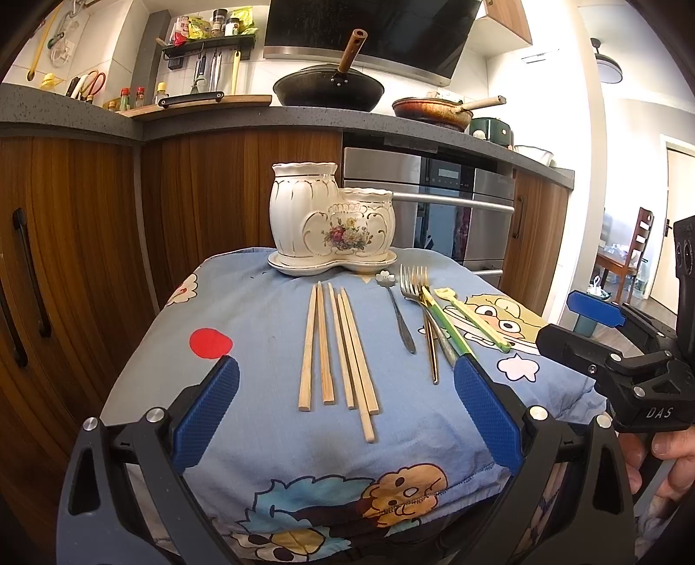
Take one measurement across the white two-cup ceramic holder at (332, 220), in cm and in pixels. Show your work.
Real size ≈ 16.9 cm
Opposite edges: (269, 219), (395, 218)
Size in pixels = √((395 − 269)² + (219 − 218)²) = 126 px
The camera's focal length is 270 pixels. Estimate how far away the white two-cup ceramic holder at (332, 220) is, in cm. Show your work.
Distance = focal length × real size ÷ size in pixels = 270 × 16.9 ÷ 126 = 36.2 cm
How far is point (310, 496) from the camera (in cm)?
10.9
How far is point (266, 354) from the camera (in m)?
0.203
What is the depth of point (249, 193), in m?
0.530
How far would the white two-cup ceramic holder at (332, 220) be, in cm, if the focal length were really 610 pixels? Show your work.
Distance = focal length × real size ÷ size in pixels = 610 × 16.9 ÷ 126 = 81.8 cm
